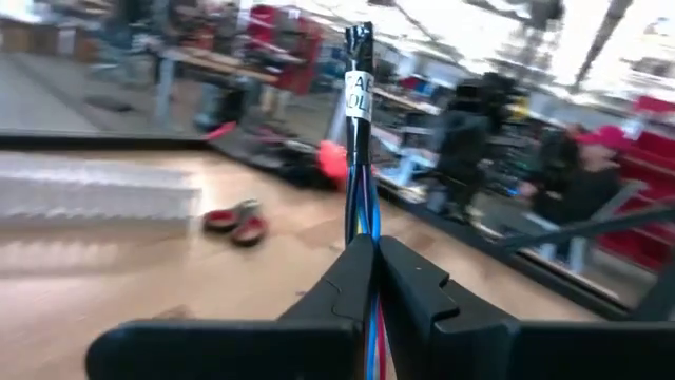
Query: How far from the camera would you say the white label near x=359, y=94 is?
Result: The white label near x=359, y=94 sits about 0.11 m away.
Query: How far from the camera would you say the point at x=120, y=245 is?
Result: The point at x=120, y=245 sits about 0.32 m away.
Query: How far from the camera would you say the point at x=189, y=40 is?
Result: The point at x=189, y=40 sits about 3.79 m away.
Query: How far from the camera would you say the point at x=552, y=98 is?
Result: The point at x=552, y=98 sits about 3.19 m away.
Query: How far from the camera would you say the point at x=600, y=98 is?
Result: The point at x=600, y=98 sits about 2.97 m away.
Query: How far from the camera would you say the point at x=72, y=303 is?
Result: The point at x=72, y=303 sits about 0.25 m away.
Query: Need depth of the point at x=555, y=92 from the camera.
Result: I'd say 3.15 m.
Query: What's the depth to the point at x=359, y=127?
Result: Roughly 0.11 m.
